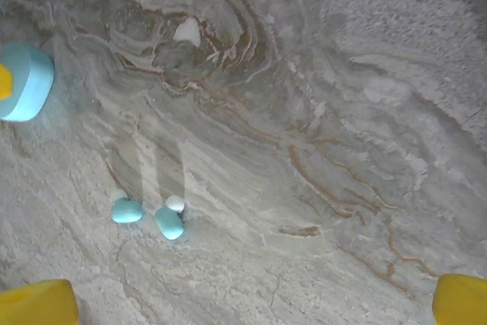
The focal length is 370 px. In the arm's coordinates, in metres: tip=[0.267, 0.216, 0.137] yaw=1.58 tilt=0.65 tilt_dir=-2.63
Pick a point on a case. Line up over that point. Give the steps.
Case: at (26, 84)
Going straight down, the gripper lands at: (328, 242)
Gap right in the image: about -0.205 m
Gap up in the image: about 0.110 m
Image right, in the arm's axes = (cos(yaw), sin(yaw)) = (cos(1.58), sin(1.58)) = (-0.009, 1.000)
Image up, in the arm's axes = (-sin(yaw), cos(yaw)) = (-1.000, -0.009)
Move = gap right * image right + gap up * image up = -0.205 * (-0.009, 1.000) + 0.110 * (-1.000, -0.009) = (-0.108, -0.206) m
New position = tip + move = (0.267, 0.216) + (-0.108, -0.206) = (0.159, 0.010) m
Length of the move = sqrt((-0.108)^2 + (-0.206)^2) = 0.233 m
Already lined up (within 0.02 m)? 0.233 >= 0.02, so no
